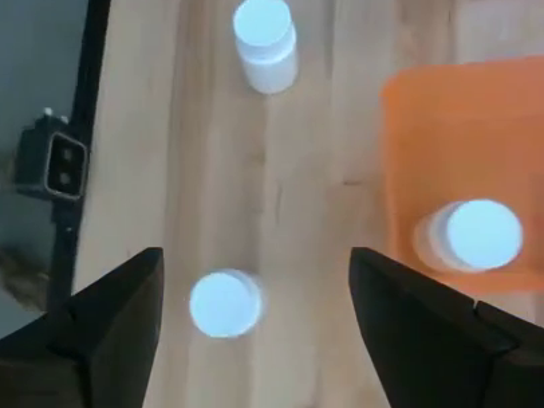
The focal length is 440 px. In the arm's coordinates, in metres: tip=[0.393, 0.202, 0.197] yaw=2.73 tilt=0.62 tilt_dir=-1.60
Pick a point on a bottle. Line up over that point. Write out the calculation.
Bottle: pixel (264, 31)
Where the gripper would land: (315, 284)
Error right in the picture ≈ -0.020 m
Error up in the picture ≈ 0.151 m
Picture right, in the arm's axes = (cos(yaw), sin(yaw)) = (cos(2.73), sin(2.73)) = (-0.916, 0.400)
Picture up, in the arm's axes = (-sin(yaw), cos(yaw)) = (-0.400, -0.916)
Move = error right × picture right + error up × picture up = -0.020 × (-0.916, 0.400) + 0.151 × (-0.400, -0.916) = (-0.042, -0.146) m
New position = tip + move = (0.393, 0.202) + (-0.042, -0.146) = (0.351, 0.056) m
Distance to move = √((-0.042)² + (-0.146)²) = 0.152 m
Already lined up (within 0.02 m)? 0.152 ≥ 0.02, so no
